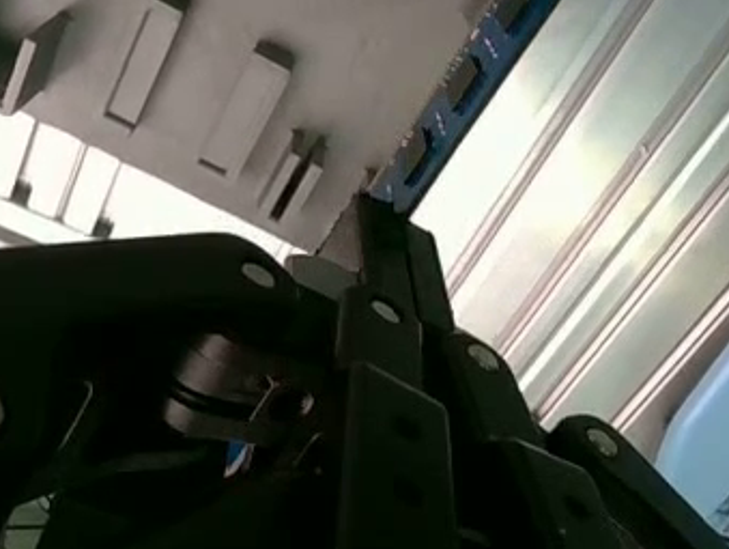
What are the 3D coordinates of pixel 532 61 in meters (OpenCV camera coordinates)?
(0.068, -0.087, 0.358)

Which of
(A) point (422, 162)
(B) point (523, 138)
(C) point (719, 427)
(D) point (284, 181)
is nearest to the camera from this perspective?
(A) point (422, 162)

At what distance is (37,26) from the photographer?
0.318 metres

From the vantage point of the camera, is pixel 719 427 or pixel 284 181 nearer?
pixel 284 181

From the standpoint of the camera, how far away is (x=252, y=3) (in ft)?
1.110

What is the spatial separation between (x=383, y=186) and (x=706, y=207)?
263 mm

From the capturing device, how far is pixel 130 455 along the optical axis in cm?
9.7

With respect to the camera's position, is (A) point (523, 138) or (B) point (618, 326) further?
(B) point (618, 326)

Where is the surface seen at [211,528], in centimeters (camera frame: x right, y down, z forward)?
(-1.4, 2.3, 7.6)

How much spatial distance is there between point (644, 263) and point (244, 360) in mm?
331

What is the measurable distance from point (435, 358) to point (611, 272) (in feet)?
0.977

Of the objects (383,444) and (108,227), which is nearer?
(383,444)

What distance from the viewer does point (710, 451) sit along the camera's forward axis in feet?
1.352

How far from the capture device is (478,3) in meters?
0.338

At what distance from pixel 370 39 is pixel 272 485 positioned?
0.937 ft

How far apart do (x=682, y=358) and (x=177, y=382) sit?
1.212 ft

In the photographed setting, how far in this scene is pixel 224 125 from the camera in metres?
0.355

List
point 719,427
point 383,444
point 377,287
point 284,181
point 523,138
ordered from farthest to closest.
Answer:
point 719,427
point 523,138
point 284,181
point 377,287
point 383,444

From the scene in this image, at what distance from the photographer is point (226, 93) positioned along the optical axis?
355 mm

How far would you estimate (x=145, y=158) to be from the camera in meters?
0.369

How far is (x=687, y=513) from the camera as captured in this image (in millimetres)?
115

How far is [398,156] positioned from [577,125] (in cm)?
21.9

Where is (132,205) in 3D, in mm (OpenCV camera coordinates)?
(-107, -31, 389)
